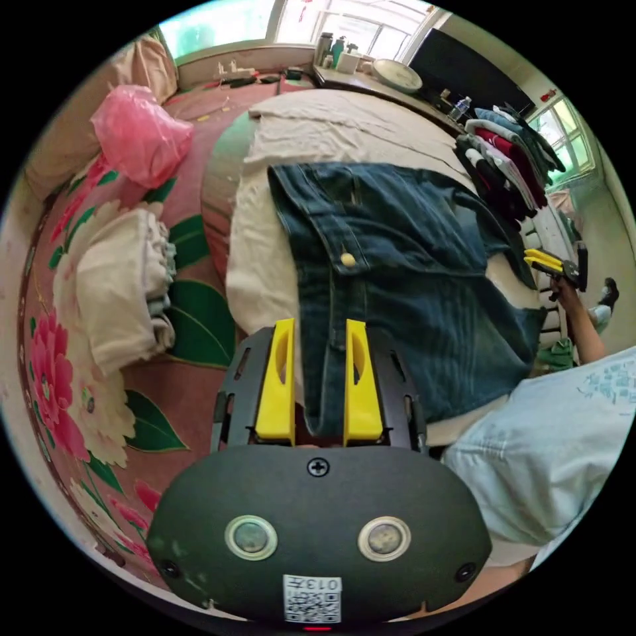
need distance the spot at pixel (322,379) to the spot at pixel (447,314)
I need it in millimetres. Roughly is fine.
246
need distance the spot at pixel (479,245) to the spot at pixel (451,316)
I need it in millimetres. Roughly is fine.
247
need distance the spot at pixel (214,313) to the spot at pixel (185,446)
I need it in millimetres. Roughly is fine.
283
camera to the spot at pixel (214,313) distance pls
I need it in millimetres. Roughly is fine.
308
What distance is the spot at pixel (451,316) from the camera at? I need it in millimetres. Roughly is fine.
290
